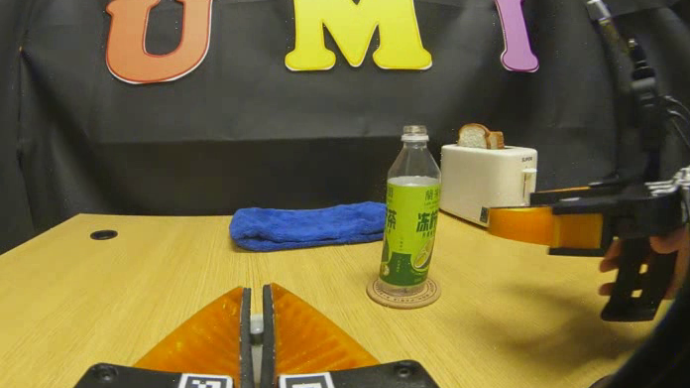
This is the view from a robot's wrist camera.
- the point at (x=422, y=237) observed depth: 0.32 meters
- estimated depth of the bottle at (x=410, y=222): 0.32 meters
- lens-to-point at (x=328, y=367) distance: 0.09 meters
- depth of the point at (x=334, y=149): 0.65 meters
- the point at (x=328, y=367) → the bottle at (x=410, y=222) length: 0.24 meters
